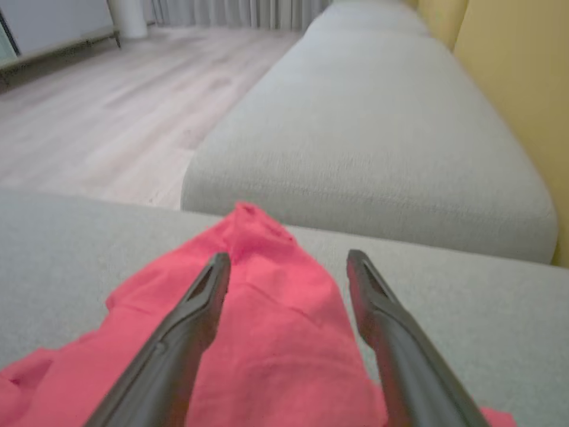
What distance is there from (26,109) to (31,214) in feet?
5.625

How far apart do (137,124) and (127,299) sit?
1.412m

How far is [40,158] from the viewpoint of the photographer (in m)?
1.125

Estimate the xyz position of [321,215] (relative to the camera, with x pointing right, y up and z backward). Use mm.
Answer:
(52, -3, -410)

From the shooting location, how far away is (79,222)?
288 millimetres

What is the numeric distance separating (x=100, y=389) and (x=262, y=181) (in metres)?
0.339

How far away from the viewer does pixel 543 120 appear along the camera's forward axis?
49.8 cm

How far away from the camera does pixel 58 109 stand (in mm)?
1504

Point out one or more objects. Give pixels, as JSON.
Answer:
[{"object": "garment", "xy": [284, 338]}]

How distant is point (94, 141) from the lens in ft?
4.043

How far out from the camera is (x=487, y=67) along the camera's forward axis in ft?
2.557

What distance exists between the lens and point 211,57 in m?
2.242

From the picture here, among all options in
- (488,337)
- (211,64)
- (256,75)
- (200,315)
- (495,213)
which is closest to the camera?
(200,315)

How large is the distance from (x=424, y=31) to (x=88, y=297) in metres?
1.522

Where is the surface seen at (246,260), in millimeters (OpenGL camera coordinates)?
(-21, -26, -159)

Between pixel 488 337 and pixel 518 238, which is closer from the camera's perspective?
pixel 488 337

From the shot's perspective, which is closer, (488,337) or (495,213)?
(488,337)

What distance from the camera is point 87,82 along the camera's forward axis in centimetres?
182.8
